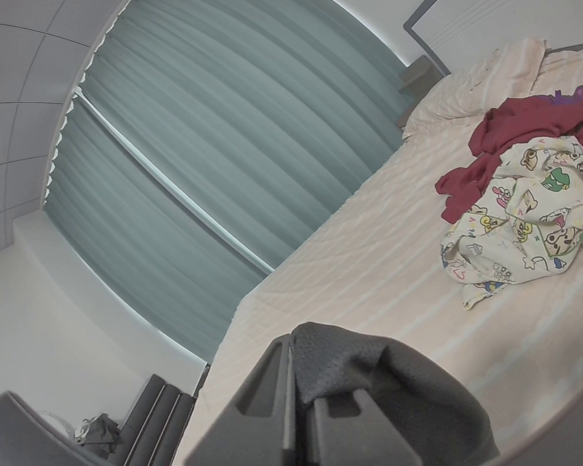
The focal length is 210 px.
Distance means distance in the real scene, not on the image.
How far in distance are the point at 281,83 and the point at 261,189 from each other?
0.734m

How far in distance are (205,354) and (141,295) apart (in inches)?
38.82

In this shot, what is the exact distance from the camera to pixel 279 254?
1627 mm

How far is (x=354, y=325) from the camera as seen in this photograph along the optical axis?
45.2cm

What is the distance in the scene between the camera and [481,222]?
0.866ft

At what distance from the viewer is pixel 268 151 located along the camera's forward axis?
4.450 ft

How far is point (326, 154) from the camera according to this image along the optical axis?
1.346 metres

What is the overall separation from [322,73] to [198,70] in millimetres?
872

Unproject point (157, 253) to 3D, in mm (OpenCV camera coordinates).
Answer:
(-1213, 193, 1699)

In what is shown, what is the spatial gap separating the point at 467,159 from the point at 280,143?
1117 mm

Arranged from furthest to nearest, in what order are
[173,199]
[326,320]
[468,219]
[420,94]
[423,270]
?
[173,199], [420,94], [326,320], [423,270], [468,219]

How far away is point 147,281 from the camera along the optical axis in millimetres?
1821

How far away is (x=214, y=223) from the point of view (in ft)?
5.083

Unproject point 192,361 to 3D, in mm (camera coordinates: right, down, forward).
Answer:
(-1140, 1477, 2051)

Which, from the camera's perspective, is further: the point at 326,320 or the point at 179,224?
the point at 179,224

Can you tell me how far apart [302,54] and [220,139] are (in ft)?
2.671

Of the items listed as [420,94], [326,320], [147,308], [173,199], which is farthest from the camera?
[147,308]

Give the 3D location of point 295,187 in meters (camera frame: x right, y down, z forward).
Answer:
(0.027, -0.316, 1.437)

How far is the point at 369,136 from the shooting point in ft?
4.232

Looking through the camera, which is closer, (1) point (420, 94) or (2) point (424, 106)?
(2) point (424, 106)

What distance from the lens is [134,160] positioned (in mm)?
1405

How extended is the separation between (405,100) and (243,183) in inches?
51.98

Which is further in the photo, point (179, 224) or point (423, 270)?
point (179, 224)
